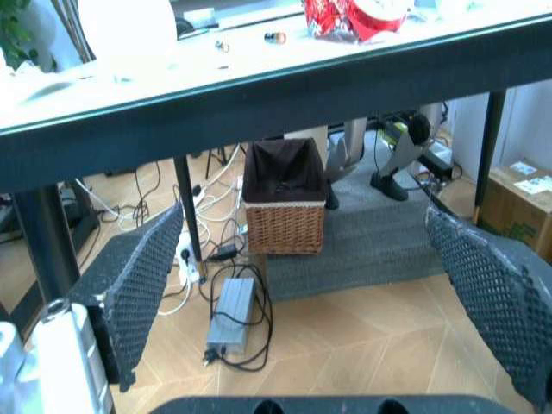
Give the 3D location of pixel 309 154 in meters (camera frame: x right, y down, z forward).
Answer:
(0.170, -0.184, 1.342)

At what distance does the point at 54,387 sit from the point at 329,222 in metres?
1.235

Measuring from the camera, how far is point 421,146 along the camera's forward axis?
1.120 m

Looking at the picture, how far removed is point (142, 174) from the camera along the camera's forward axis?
2257 millimetres

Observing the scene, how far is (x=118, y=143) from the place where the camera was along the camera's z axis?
9.61 inches

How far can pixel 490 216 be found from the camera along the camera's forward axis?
117.7 cm

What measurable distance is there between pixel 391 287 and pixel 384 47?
1005 mm

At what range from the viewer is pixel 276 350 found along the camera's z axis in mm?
969

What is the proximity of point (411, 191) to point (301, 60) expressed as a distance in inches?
49.79

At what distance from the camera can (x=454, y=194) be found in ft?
4.811

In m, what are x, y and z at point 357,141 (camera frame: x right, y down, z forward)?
(0.326, -0.189, 1.086)

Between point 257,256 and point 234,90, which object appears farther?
point 257,256

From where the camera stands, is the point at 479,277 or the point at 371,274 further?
the point at 371,274

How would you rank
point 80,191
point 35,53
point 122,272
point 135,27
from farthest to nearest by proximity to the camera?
point 35,53
point 80,191
point 135,27
point 122,272

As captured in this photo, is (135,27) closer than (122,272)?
No

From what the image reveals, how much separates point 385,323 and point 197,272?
2.630 feet

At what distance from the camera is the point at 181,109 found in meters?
0.234

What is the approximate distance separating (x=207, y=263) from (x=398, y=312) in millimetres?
850

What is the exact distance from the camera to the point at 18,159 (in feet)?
0.796

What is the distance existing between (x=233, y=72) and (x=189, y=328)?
1007 mm

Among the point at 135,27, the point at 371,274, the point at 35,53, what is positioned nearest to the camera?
the point at 135,27

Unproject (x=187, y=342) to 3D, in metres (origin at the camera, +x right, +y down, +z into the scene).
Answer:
(-0.326, 0.388, 1.046)

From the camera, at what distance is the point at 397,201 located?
129.1 cm
